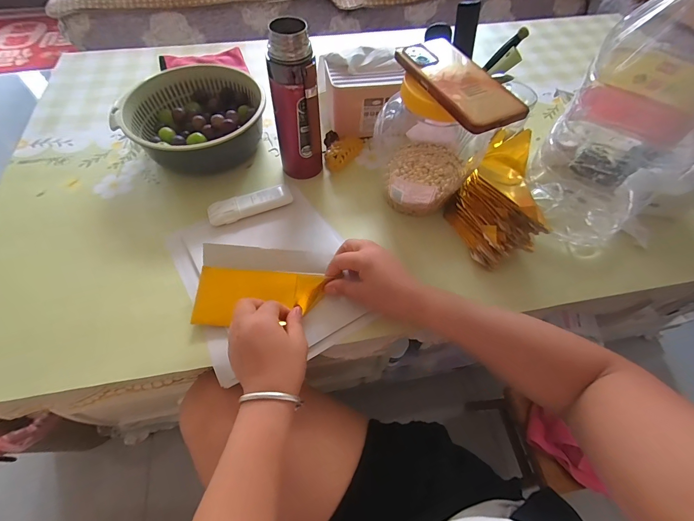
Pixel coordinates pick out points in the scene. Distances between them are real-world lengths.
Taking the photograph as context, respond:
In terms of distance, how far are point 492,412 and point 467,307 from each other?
1.690 feet

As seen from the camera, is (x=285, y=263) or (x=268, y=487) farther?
(x=285, y=263)

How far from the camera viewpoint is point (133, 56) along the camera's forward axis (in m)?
0.74

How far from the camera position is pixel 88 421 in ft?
1.93

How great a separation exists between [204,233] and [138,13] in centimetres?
104.1

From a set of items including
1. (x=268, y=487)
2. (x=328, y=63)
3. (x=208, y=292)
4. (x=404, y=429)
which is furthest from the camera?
(x=328, y=63)

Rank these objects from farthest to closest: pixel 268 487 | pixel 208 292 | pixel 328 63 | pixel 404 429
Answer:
pixel 328 63 > pixel 404 429 > pixel 208 292 > pixel 268 487

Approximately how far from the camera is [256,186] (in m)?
0.55

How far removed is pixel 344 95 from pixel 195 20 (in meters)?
0.90

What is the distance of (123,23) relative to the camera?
106.1 centimetres

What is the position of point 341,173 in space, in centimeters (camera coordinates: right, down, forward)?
(-0.9, -14.8, 56.9)

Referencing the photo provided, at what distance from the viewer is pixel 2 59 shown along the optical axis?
1.70 metres

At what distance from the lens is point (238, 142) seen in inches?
22.33

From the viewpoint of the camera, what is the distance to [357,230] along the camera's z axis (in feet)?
1.68

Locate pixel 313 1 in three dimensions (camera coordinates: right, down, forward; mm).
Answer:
(-110, -861, 1113)

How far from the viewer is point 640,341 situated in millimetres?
948

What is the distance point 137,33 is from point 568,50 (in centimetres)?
126.8

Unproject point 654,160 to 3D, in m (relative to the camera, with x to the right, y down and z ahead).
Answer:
(0.426, -0.138, 0.463)

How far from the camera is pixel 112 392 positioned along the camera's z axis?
41.4 centimetres

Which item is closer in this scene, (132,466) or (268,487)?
(268,487)

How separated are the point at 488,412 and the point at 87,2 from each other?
162.1 centimetres

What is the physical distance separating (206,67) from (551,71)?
29.90 inches
